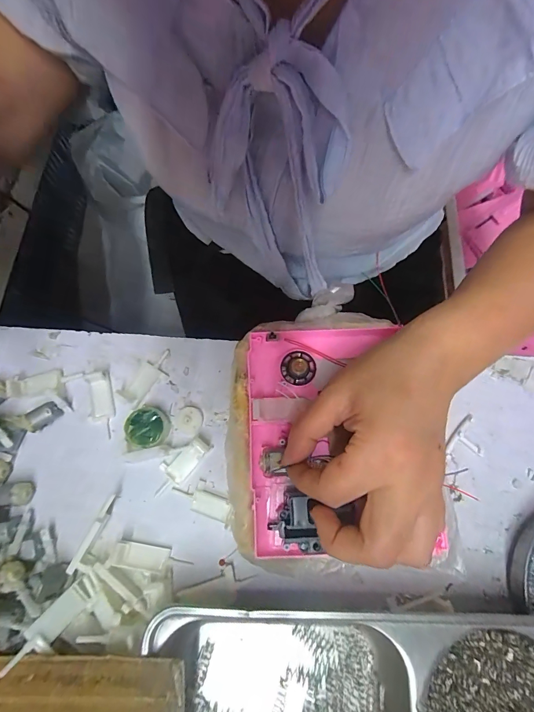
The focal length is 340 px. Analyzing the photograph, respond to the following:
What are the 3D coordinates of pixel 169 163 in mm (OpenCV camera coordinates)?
(-70, -138, 244)

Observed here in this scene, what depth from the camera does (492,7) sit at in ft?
0.50

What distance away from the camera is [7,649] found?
22.9cm

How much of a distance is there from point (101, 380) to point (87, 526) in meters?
0.12

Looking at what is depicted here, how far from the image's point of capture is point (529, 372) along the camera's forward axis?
306 millimetres

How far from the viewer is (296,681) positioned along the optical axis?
9.24 inches

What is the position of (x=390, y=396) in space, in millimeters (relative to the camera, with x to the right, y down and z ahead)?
(67, 22, 184)

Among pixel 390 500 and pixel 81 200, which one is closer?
pixel 390 500

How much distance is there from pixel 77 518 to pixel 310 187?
305 millimetres

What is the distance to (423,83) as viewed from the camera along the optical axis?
0.18 m

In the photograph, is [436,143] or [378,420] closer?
[378,420]

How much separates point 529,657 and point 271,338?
0.27 m

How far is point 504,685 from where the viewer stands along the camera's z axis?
0.678ft

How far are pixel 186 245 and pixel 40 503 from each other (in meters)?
0.31

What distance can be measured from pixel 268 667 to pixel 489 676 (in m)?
0.14

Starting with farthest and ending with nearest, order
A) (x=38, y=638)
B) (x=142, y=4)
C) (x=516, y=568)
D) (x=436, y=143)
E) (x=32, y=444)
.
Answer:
(x=32, y=444) → (x=516, y=568) → (x=38, y=638) → (x=436, y=143) → (x=142, y=4)

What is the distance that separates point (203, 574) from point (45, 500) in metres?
0.14

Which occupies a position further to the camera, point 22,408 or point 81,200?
point 81,200

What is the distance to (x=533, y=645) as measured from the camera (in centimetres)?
21.5

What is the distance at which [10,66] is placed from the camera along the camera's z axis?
10.49 inches

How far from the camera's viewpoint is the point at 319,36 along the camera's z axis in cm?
16.9

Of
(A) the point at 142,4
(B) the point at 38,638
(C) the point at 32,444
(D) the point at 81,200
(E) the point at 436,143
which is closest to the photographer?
(A) the point at 142,4

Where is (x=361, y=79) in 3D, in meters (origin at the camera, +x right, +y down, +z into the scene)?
(0.050, -0.146, 0.180)
